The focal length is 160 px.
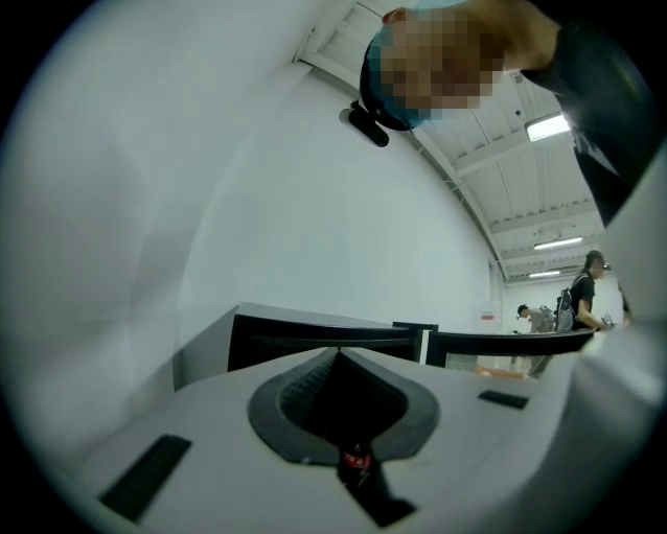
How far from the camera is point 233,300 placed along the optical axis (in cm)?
39.2

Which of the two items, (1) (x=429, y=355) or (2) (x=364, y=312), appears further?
(2) (x=364, y=312)

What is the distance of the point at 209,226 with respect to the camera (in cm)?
37.1

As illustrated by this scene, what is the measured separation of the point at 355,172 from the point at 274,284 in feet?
2.201

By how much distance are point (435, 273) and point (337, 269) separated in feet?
2.855

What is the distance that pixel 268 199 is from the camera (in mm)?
482

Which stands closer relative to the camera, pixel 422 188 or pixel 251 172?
pixel 251 172

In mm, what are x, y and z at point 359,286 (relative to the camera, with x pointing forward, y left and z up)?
(653, -107, -84)

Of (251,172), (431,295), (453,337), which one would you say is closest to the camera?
(453,337)

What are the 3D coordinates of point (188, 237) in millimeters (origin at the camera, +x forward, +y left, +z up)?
(331, 387, 79)

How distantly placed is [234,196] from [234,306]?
330mm

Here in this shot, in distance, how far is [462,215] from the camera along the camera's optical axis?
171.1cm

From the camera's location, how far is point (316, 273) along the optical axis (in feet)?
1.812

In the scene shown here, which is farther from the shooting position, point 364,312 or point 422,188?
point 422,188

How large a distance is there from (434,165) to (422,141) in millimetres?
384

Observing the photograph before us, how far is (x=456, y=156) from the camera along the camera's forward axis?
1364 millimetres

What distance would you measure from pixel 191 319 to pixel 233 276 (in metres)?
0.164

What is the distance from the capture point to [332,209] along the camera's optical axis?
2.062ft

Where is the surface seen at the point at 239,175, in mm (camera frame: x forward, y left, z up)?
(431, 307, 303)

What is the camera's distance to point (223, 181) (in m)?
0.396

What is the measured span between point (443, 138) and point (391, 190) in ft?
4.238

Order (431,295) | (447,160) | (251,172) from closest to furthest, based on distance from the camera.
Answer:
(251,172), (431,295), (447,160)

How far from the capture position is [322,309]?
547 millimetres
